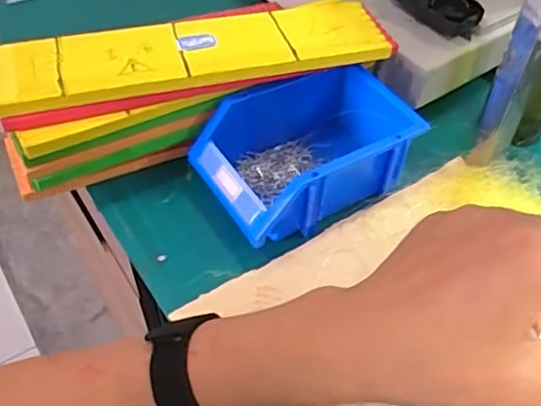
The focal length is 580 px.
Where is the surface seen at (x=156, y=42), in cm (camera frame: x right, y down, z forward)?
(-10.1, -14.2, 52.5)

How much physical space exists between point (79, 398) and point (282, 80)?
1.098 ft

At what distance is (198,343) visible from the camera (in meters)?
0.281

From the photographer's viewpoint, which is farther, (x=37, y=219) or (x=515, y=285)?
(x=37, y=219)

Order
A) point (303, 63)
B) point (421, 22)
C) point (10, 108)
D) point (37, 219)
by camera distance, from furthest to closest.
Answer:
point (37, 219)
point (421, 22)
point (303, 63)
point (10, 108)

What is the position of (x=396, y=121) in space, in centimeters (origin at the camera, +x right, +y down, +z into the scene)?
(11.4, -7.3, 51.7)

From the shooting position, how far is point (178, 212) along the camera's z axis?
0.543 meters

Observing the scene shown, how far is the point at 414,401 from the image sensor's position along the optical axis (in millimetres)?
237

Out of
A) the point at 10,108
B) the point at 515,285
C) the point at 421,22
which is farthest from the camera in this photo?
the point at 421,22

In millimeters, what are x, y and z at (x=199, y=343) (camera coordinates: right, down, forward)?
(-34, 68, 281)

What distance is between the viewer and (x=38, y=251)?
60.20 inches

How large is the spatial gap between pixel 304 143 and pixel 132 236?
190mm

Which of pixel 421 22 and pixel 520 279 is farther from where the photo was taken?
pixel 421 22

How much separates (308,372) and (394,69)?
1.416 ft

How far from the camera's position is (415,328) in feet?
0.762

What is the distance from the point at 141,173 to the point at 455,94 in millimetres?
358

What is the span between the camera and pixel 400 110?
1.723ft

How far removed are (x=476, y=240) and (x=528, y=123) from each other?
402 mm

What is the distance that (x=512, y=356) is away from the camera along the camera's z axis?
0.760 ft

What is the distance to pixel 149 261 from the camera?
1.656ft

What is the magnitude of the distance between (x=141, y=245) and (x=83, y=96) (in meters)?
0.134

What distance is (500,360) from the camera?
0.749 ft

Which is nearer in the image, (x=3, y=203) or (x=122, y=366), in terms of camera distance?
(x=122, y=366)
